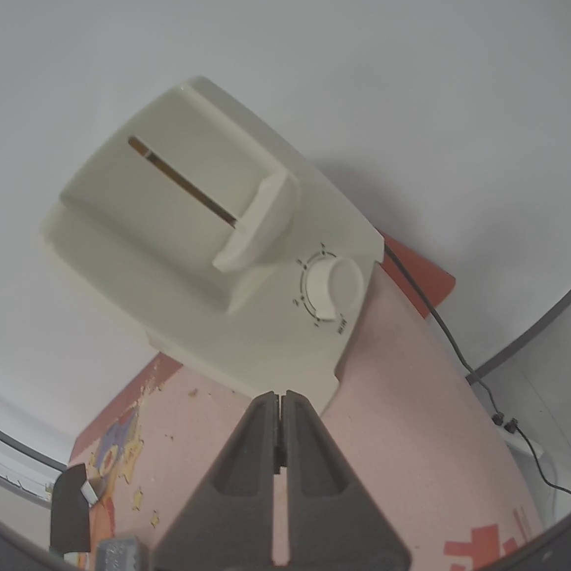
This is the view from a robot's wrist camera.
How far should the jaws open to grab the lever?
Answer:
~1.9 centimeters
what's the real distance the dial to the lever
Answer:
~4.7 centimeters
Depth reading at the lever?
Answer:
~10.4 centimeters
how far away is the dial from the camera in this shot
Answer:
~11.9 centimeters
